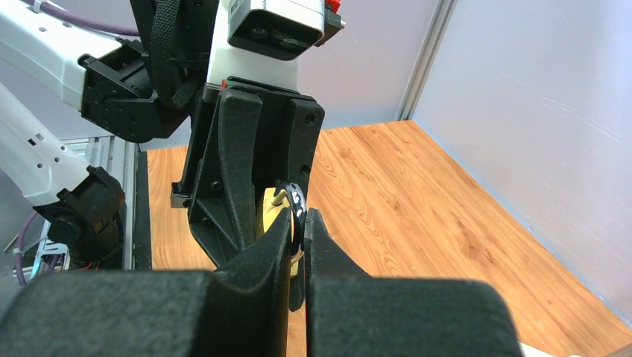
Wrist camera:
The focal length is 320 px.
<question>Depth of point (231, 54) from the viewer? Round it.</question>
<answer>17 cm.</answer>
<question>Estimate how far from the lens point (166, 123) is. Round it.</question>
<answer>26 cm.</answer>
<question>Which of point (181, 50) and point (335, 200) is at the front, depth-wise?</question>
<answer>Point (181, 50).</answer>
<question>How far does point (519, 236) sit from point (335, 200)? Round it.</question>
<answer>34 cm.</answer>
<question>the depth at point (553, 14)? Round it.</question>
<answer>55 cm.</answer>
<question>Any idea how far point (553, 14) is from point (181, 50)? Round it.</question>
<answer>64 cm.</answer>
